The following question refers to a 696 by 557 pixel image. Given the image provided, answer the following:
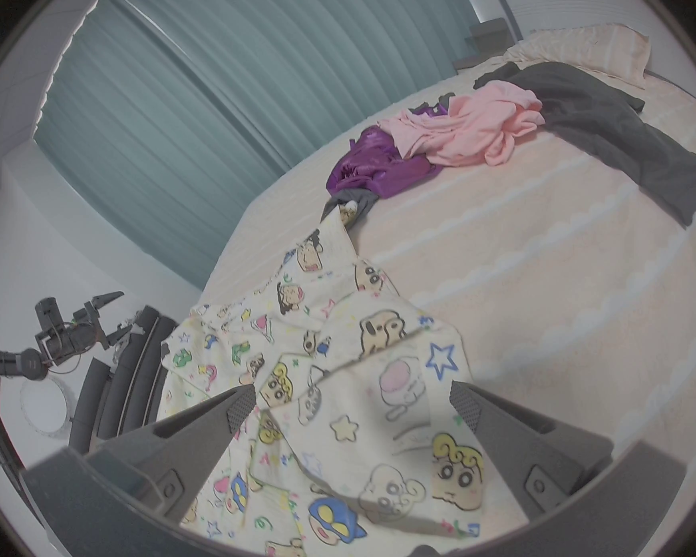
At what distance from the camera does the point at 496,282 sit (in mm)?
145

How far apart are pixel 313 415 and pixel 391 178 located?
12.16 inches

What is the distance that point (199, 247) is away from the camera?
167.6 cm

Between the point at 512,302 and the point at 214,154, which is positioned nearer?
the point at 512,302

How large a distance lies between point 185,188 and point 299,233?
1.567 meters

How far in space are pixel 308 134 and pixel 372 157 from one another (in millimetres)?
1182

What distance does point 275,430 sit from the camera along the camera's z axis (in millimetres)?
167

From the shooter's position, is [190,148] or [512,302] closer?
[512,302]

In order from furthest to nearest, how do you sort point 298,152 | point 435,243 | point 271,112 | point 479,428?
1. point 298,152
2. point 271,112
3. point 435,243
4. point 479,428

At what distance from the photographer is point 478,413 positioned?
6.5cm

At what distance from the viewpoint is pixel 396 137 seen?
305 millimetres

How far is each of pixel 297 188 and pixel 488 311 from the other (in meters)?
0.682

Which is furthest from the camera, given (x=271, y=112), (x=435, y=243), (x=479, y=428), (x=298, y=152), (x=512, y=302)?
(x=298, y=152)

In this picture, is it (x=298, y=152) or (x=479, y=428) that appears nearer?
(x=479, y=428)

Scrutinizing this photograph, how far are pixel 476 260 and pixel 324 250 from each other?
16.1cm

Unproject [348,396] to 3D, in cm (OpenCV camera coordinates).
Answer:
(0.1, 9.7, 15.7)

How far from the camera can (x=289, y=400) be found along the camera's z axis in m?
0.182

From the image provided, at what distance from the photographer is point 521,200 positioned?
171 mm

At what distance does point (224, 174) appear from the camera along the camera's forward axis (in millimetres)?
1280

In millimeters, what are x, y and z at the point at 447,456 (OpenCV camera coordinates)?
(61, 109, 94)

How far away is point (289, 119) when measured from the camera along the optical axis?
1.094m

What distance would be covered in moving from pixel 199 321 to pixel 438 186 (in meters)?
0.515

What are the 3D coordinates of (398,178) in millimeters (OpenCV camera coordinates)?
(74, -146, 281)
